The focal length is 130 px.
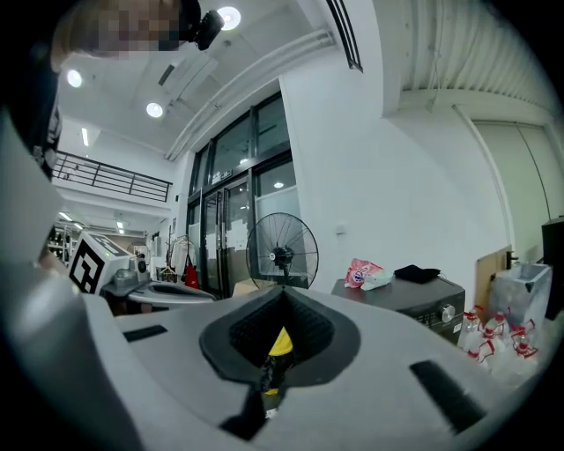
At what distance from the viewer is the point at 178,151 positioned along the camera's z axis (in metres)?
4.138

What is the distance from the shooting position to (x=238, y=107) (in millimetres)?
3014

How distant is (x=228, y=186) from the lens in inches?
107.82

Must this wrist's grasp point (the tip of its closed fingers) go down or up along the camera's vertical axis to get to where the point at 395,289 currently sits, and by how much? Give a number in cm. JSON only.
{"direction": "down", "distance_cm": 27.5}

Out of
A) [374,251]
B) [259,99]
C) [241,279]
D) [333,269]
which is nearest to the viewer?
[374,251]

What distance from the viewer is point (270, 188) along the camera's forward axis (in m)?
2.298

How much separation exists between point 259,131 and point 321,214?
2.740 metres

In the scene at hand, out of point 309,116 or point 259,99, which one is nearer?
point 309,116

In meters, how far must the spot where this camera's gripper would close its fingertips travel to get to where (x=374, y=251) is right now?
1.273

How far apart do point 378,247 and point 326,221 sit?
550 mm

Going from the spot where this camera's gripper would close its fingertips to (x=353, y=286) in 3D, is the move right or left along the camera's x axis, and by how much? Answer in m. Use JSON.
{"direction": "right", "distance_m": 0.421}

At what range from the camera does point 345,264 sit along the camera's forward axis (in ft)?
3.791

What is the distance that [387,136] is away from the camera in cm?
106.1

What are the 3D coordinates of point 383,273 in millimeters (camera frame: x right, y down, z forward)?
(543, 273, 585)

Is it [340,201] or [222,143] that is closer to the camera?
[340,201]

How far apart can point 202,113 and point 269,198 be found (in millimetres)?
3878

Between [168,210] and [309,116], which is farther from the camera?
[168,210]

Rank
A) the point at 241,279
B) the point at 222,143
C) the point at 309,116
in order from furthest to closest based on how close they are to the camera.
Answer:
the point at 222,143
the point at 241,279
the point at 309,116

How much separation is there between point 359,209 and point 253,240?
1.528m

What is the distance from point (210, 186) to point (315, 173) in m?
2.771

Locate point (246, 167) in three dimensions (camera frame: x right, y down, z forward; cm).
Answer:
(-71.5, -108.4, 245.5)

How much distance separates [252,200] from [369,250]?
1925 millimetres

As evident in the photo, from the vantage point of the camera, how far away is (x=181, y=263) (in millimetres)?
2464

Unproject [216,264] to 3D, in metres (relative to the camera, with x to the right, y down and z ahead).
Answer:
(-1.416, 0.899, 2.595)

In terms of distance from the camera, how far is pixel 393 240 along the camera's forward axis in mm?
972

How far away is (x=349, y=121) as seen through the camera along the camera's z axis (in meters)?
1.287

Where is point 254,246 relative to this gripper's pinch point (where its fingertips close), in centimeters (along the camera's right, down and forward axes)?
(-43.8, 31.6, 192.6)
